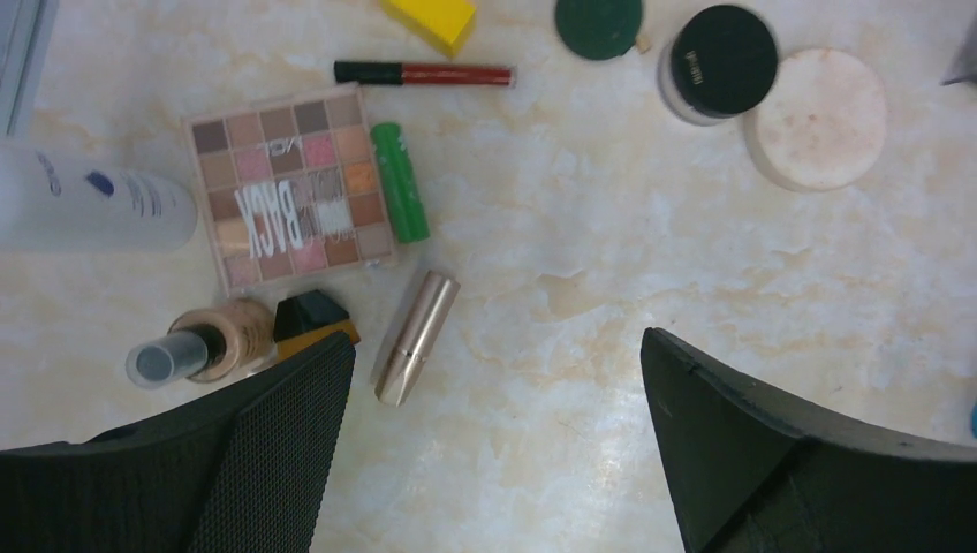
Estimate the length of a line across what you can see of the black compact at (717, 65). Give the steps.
Real size ≈ 6.0 cm
Edges: (682, 30), (756, 104)
Size in the image = √((756 - 682)² + (104 - 30)²) = 105 px
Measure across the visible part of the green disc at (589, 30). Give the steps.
Real size ≈ 4.7 cm
Edges: (558, 30), (638, 30)
Size in the image = 638 - 558 = 80 px
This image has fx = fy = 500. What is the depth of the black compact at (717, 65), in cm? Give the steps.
Depth = focal length · real size / size in the image = 500 · 6.0 / 105 = 28.6 cm
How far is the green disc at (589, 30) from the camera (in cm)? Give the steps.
Depth = focal length · real size / size in the image = 500 · 4.7 / 80 = 29.4 cm
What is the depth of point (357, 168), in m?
0.286
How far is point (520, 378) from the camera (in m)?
0.307
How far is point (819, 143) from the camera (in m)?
0.301
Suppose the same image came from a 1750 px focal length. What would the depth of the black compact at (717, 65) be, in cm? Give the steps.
Depth = focal length · real size / size in the image = 1750 · 6.0 / 105 = 100.0 cm
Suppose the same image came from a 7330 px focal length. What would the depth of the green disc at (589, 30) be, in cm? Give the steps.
Depth = focal length · real size / size in the image = 7330 · 4.7 / 80 = 430.6 cm
